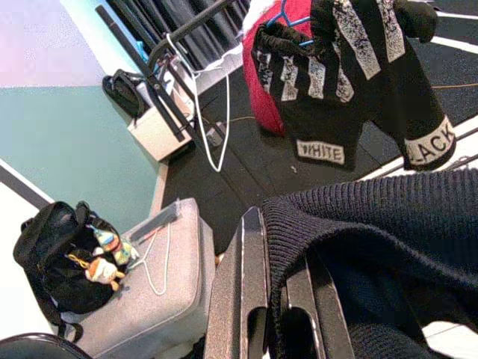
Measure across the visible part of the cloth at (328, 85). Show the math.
Real span ≈ 34.8 cm
Endpoints: (262, 85), (429, 85)
Apparent span = 429 - 262 = 167 px
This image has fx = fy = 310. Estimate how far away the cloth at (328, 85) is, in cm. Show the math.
Depth = focal length · real span / apparent span = 310 · 34.8 / 167 = 64.6 cm
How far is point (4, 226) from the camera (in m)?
1.087
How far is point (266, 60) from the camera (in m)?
0.687
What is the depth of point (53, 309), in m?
0.998
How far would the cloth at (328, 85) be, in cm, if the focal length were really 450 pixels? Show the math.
Depth = focal length · real span / apparent span = 450 · 34.8 / 167 = 93.8 cm
